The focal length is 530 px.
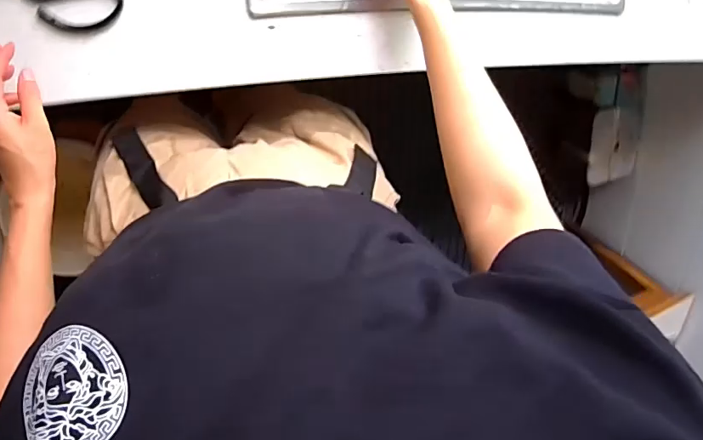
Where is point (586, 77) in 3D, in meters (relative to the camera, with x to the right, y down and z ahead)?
(0.722, -0.389, 1.420)

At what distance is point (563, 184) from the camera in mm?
1714

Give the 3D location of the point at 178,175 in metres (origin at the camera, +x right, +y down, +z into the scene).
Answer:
(-0.154, -0.039, 0.449)

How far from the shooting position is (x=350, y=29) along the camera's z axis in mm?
562

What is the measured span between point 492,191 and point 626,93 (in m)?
1.329

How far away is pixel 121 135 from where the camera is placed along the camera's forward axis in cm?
57.5

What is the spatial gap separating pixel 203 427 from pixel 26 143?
31.2cm

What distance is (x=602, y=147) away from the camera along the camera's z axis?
4.872ft

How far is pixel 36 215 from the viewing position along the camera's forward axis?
38.1 cm

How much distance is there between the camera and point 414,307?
0.224 m

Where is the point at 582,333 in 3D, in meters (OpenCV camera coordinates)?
(0.102, 0.051, 0.209)

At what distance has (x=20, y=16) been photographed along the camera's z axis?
0.427 m

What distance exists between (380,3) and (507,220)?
0.315m

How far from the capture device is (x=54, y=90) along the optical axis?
1.559 feet

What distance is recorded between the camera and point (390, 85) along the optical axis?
36.72 inches

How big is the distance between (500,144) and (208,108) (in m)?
0.458
